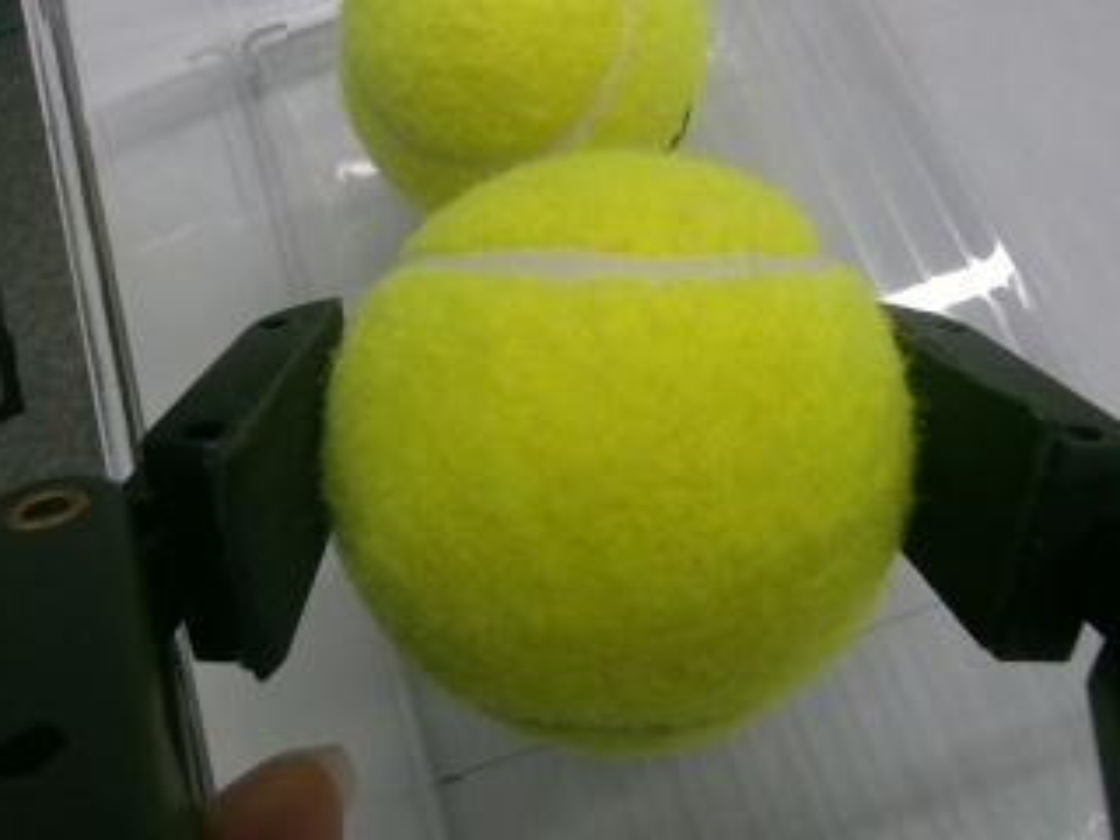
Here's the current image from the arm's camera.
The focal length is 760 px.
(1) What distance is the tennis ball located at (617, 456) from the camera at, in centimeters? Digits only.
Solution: 7.3
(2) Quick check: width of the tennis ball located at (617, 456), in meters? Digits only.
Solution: 0.068
